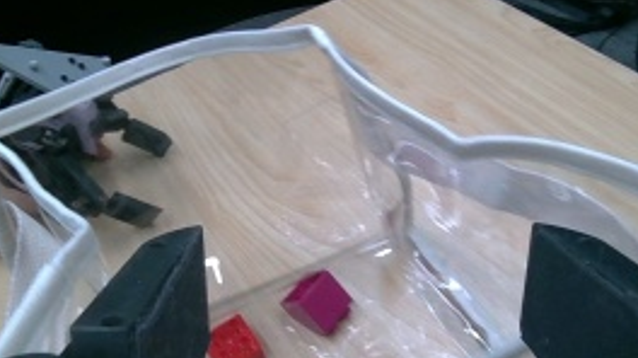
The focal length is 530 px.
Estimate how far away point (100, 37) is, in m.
1.314
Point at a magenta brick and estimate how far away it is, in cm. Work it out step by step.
Location: (315, 303)
Endpoints: (299, 283), (338, 322)
Apparent size = sqrt((338 - 299)^2 + (322 - 283)^2) = 55 px
Real size ≈ 3.9 cm
Depth = focal length * real size / apparent size = 530 * 3.9 / 55 = 37.6 cm
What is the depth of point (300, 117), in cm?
50.2
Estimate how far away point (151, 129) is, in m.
0.464
